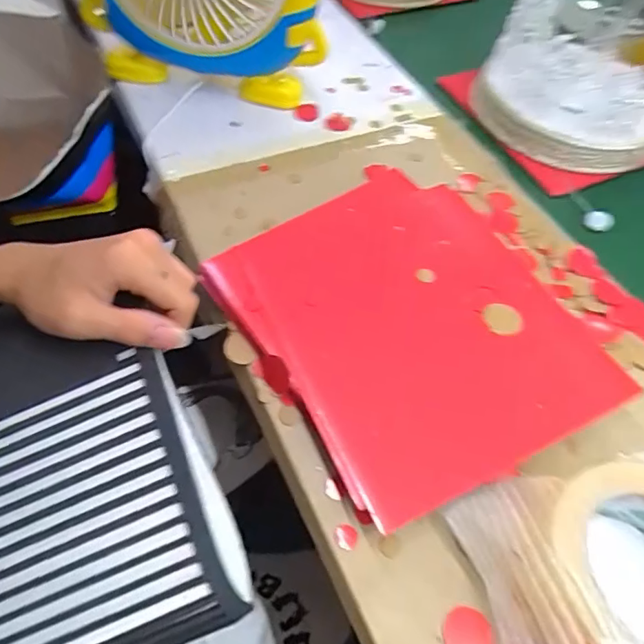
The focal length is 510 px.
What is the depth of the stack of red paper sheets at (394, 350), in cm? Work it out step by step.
Opposite edges: (335, 197), (513, 473)
Actual span ≈ 26.4 cm
Apparent span = √((513 - 335)² + (473 - 197)²) = 328 px
Distance from the camera = focal length · actual span / apparent span = 510 · 26.4 / 328 = 41.0 cm
